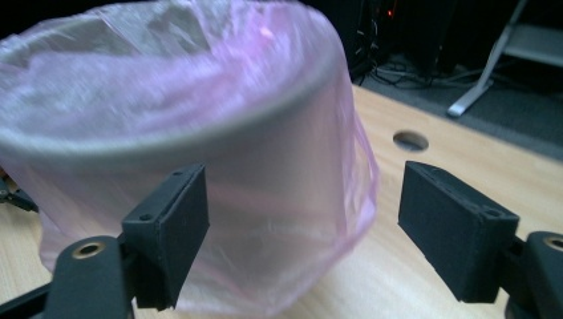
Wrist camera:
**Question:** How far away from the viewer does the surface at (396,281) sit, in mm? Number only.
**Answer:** 271

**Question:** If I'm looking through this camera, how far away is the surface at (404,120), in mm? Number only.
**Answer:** 453

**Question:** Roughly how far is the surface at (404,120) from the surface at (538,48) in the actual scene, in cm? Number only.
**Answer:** 152.8

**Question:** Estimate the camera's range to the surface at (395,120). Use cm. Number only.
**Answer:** 45.4

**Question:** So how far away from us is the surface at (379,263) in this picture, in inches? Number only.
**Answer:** 11.2

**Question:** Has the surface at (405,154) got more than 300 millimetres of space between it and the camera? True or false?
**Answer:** True

